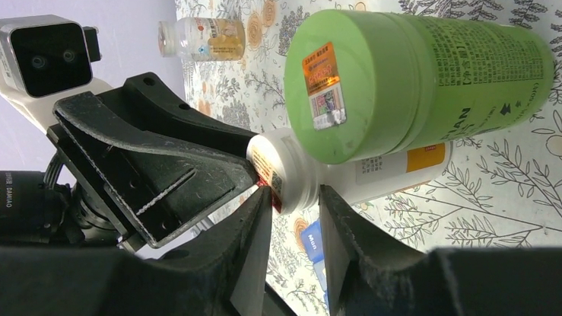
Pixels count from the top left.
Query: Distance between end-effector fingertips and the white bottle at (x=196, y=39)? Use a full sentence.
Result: The Euclidean distance from the gripper fingertips to the white bottle at (x=196, y=39) is 11.5 inches.
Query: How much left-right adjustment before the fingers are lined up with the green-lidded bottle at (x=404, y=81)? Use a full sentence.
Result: Centering the tool tip on the green-lidded bottle at (x=404, y=81) calls for a sideways translation of 1.2 inches to the right.
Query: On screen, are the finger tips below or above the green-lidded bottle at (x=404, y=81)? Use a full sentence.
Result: The finger tips appear below the green-lidded bottle at (x=404, y=81) in the frame.
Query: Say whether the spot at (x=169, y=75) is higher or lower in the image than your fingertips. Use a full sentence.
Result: In the image, the spot at (x=169, y=75) appears higher than the fingertips.
